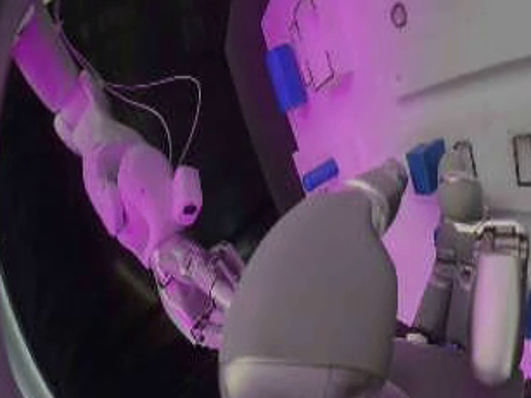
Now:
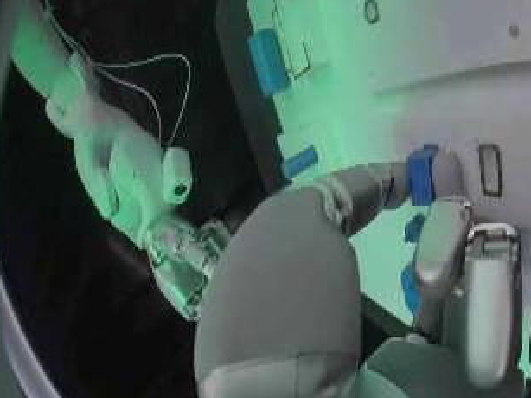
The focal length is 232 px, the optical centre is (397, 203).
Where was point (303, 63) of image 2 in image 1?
[326, 72]
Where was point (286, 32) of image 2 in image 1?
[306, 44]
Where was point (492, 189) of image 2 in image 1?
[526, 179]
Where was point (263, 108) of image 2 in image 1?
[278, 126]
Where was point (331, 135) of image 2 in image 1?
[353, 145]
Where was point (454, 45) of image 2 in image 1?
[485, 42]
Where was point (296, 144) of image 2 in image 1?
[315, 158]
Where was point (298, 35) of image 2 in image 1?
[320, 46]
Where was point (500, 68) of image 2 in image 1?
[529, 61]
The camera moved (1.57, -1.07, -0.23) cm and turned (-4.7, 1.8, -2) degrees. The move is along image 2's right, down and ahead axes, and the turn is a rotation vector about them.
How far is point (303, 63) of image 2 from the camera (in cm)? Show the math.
Match in image 1: (326, 72)
Lens distortion: too large to triangulate
Depth by eye ≈ 16.3 cm
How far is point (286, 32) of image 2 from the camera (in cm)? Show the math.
Match in image 1: (306, 44)
Lens distortion: too large to triangulate
Depth by eye ≈ 17.0 cm
